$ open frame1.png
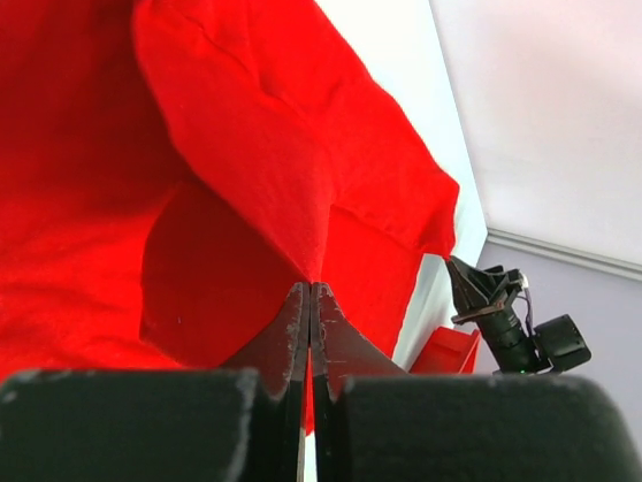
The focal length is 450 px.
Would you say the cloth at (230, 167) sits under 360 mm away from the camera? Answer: Yes
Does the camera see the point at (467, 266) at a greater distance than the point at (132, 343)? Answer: Yes
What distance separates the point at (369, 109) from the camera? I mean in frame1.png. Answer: The camera is 402 mm from the point at (369, 109).
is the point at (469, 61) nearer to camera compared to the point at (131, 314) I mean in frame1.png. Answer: No
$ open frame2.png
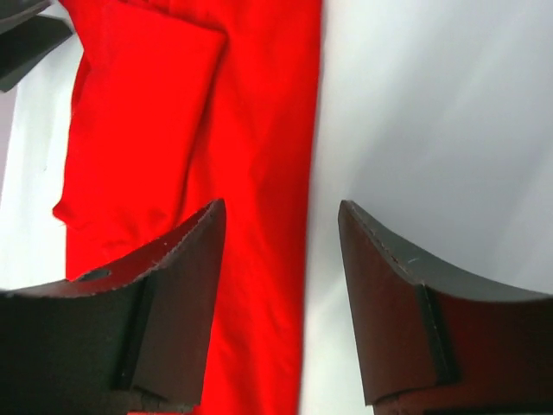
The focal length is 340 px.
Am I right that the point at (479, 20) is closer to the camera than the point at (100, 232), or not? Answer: Yes
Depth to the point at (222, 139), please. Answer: Looks like 190 mm.
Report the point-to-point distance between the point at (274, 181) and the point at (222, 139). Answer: roughly 43 mm
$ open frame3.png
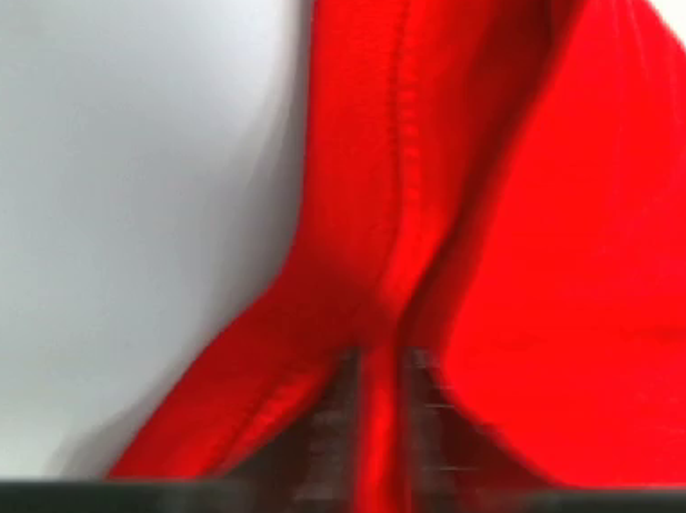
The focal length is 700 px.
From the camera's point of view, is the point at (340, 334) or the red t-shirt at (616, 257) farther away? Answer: I think the red t-shirt at (616, 257).
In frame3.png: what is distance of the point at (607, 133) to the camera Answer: I'd say 177 mm.
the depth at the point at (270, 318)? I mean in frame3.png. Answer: That's 142 mm.
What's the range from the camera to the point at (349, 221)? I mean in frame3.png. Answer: 142 mm.
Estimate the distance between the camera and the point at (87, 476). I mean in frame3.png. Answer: It's roughly 133 mm from the lens.
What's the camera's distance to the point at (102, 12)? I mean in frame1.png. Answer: It's about 193 mm away.
